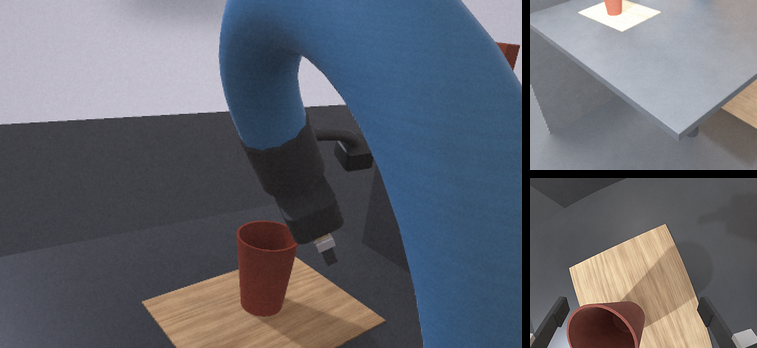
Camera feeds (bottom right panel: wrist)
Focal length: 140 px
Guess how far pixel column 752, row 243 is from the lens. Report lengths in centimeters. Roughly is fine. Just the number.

21

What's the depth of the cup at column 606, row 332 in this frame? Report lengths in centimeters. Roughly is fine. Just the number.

20

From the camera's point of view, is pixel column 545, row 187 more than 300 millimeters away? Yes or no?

Yes.

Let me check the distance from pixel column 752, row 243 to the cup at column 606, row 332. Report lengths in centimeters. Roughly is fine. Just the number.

29

